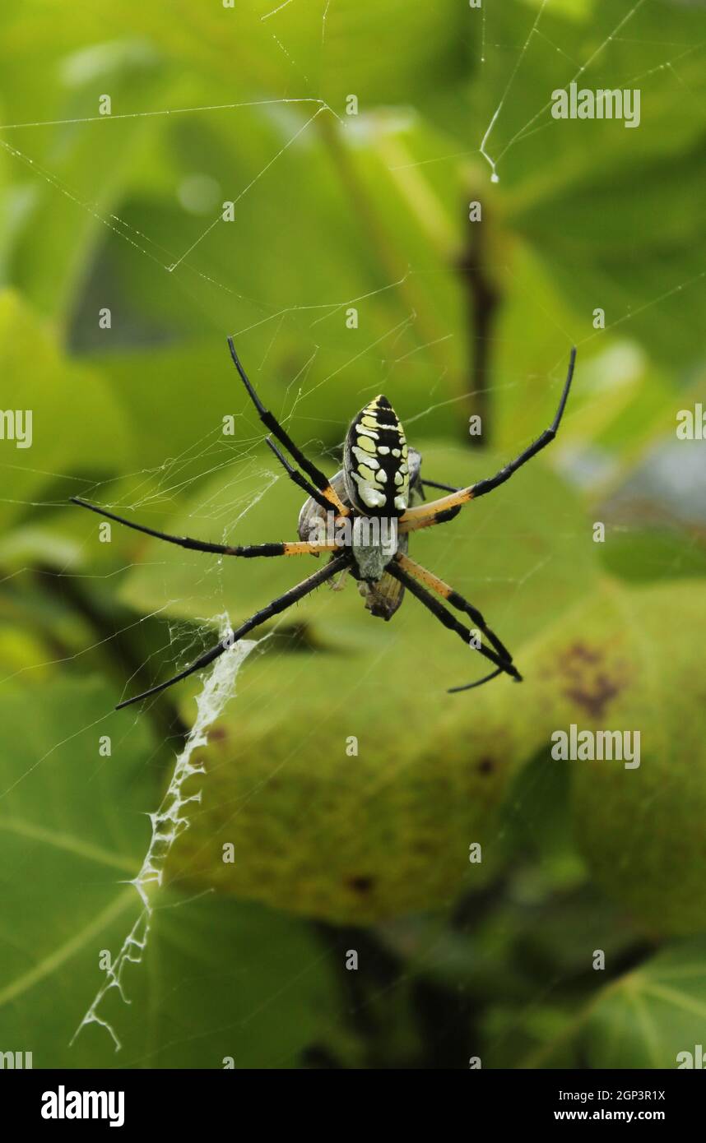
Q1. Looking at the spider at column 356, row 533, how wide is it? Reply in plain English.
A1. About 6.2 cm.

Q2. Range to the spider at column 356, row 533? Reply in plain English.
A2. 20.7 cm, roughly.

